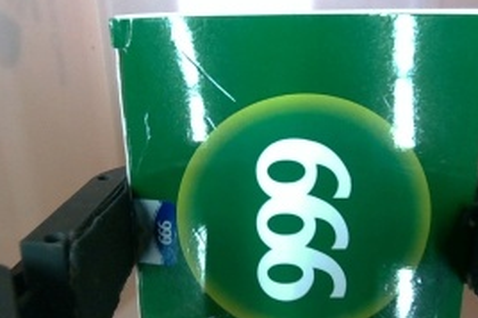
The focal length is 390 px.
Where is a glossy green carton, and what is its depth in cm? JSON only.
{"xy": [302, 125], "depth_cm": 7.8}
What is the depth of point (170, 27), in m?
0.076
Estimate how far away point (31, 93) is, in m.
0.183
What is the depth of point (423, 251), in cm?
8.3
